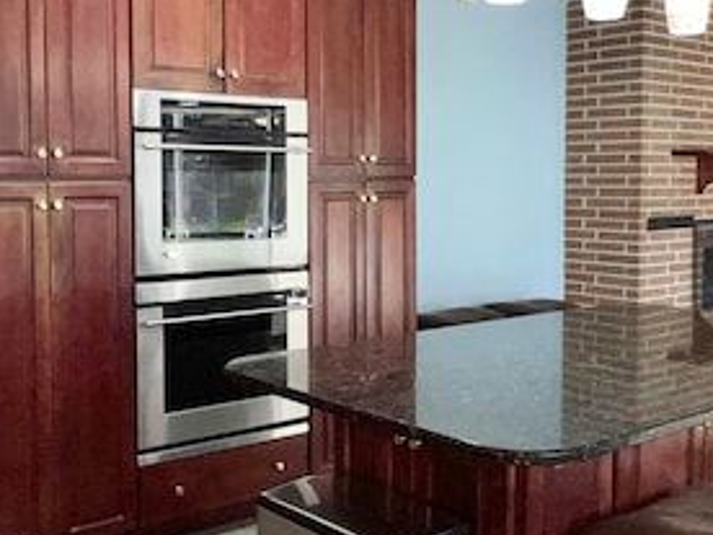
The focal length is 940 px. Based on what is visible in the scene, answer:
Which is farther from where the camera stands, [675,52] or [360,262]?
[675,52]

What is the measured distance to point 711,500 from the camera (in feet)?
6.46

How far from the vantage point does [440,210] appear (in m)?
4.60

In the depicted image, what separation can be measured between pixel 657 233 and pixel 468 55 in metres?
1.37

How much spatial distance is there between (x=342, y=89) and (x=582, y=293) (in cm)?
221

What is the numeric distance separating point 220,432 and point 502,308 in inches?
69.3

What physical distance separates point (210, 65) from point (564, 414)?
191 cm

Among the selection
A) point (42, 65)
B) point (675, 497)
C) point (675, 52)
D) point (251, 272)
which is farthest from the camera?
point (675, 52)

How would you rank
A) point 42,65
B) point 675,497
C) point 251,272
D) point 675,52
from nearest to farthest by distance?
point 675,497, point 42,65, point 251,272, point 675,52

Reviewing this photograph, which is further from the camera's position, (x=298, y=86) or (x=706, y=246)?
(x=706, y=246)

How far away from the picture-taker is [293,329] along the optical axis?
11.4 ft

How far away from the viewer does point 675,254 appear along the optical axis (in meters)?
5.00

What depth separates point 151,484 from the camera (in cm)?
319

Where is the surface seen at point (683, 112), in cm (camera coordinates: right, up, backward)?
(174, 83, -491)

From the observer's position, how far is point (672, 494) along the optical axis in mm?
2104

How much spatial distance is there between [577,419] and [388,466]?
55 cm

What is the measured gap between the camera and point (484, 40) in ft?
15.3

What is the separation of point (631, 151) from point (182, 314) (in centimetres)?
268

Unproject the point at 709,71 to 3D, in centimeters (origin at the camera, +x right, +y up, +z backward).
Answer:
(194, 108, -507)

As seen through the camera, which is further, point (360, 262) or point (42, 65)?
point (360, 262)

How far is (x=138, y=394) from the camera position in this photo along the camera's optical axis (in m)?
3.13

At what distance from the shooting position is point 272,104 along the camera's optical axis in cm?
332

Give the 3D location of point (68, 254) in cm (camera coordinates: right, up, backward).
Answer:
(-90, 4, -295)
